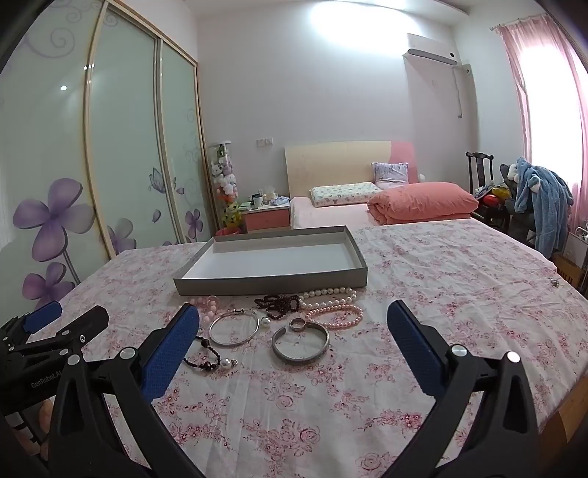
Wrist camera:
From this vantage point, how far off is pixel (244,53)? Depth: 1.9 meters.
From this vantage point, how far off is pixel (377,126)? Depth: 2.2 meters.
From this vantage point, how far off is pixel (394,272)? Depth: 0.4 meters.
From this vantage point, how far off is pixel (392,363)? Depth: 0.2 meters.
